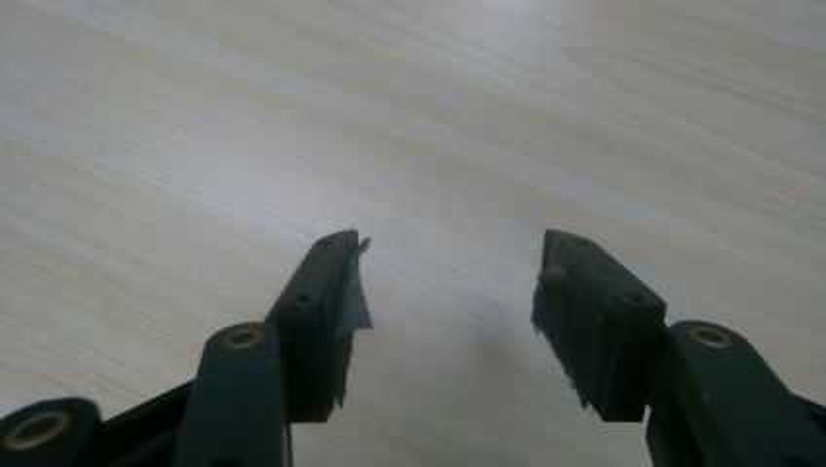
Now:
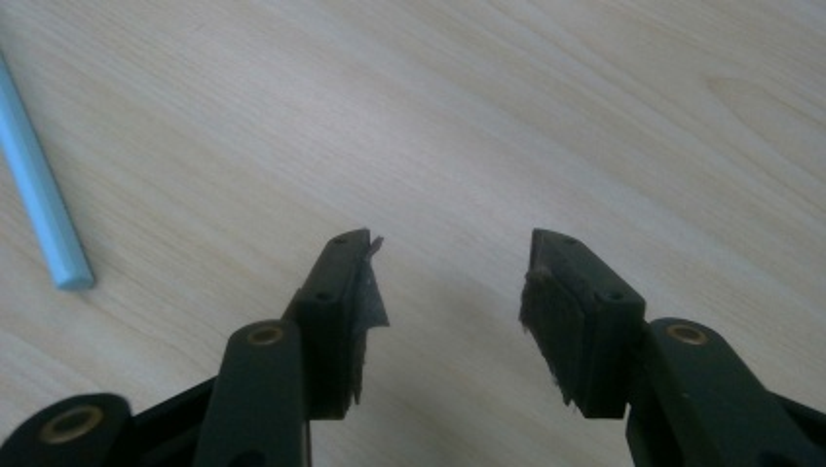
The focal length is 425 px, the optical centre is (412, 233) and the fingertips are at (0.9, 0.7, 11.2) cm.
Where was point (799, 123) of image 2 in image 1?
[658, 74]
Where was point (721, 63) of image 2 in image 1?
[576, 34]
